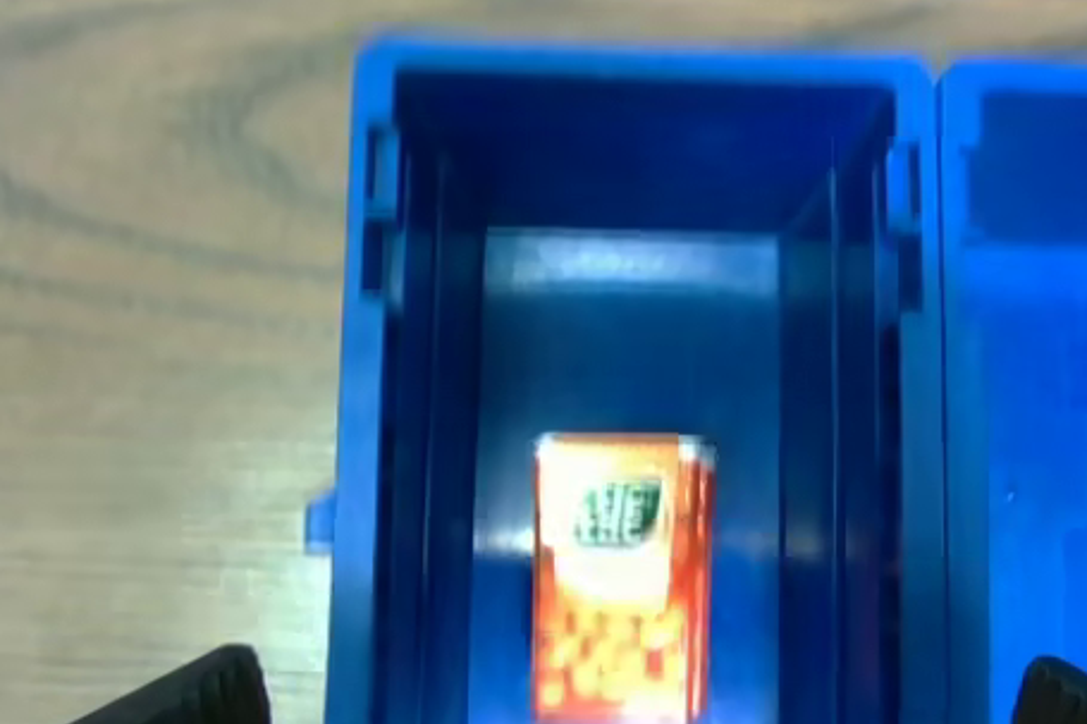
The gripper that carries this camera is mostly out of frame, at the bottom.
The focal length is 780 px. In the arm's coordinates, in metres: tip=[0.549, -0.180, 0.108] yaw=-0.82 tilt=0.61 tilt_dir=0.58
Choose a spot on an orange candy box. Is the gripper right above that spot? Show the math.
Orange candy box: at (622, 610)
Where the gripper would land: (608, 630)
Offset right in the image ≈ 0.003 m
Offset up in the image ≈ 0.004 m
Image right, in the arm's axes = (cos(yaw), sin(yaw)) = (cos(-0.82), sin(-0.82)) = (0.682, -0.731)
Image up, in the arm's axes = (-sin(yaw), cos(yaw)) = (0.731, 0.682)
Move = offset right × image right + offset up × image up = 0.003 × (0.682, -0.731) + 0.004 × (0.731, 0.682) = (0.005, 0.001) m
Goal = tip + move = (0.549, -0.180) + (0.005, 0.001) = (0.554, -0.179) m
Length of the move = √(0.005² + 0.001²) = 0.005 m
Lined up (within 0.02 m)? 0.005 < 0.02, so yes
